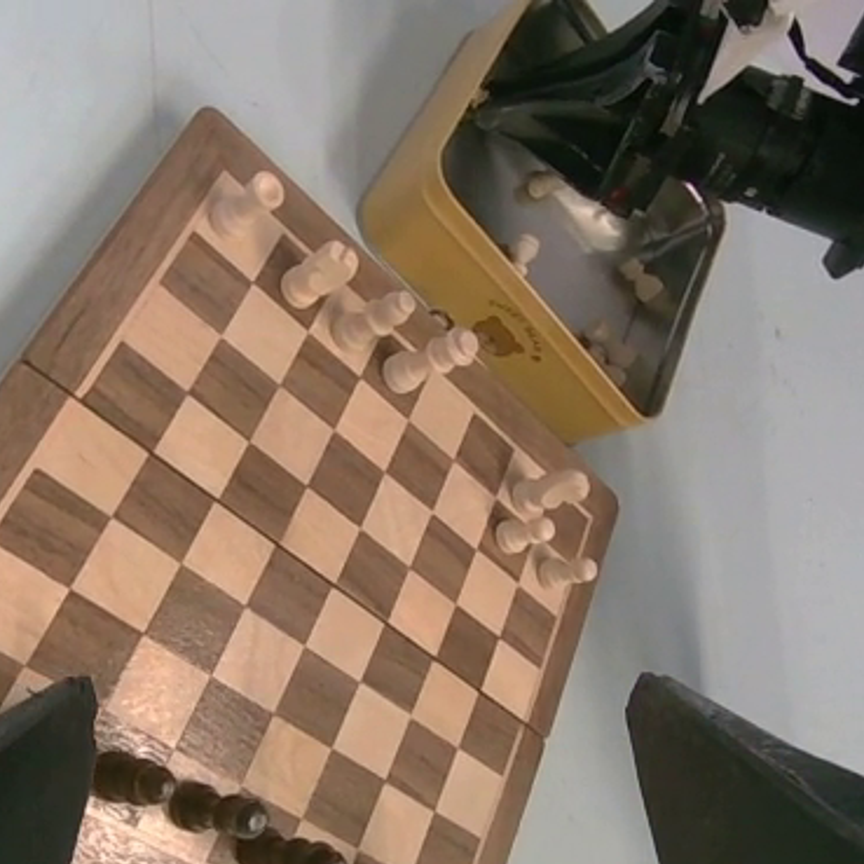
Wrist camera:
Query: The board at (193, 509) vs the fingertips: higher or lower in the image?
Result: higher
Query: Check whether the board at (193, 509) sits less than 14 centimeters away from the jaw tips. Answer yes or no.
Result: no
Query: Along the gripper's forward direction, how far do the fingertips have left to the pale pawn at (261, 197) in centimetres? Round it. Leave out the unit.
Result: 24
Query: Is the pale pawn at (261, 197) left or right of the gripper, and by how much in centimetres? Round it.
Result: 4 left
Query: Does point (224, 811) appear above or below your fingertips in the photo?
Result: below
